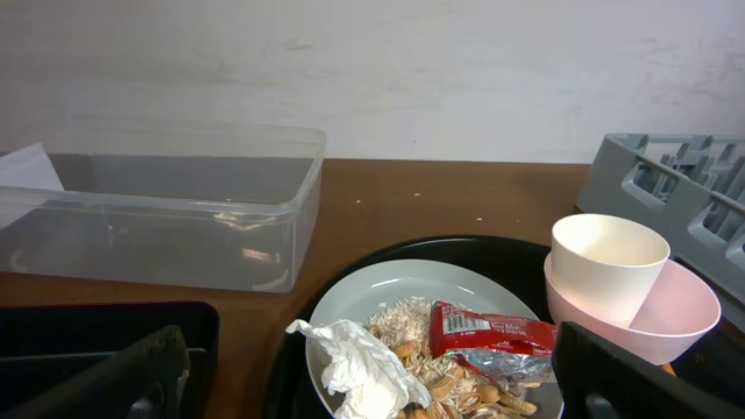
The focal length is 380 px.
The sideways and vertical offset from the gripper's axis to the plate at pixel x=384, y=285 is 1.0 centimetres right and 14.2 centimetres down.
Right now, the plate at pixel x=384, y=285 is 25.4 centimetres from the gripper tips.
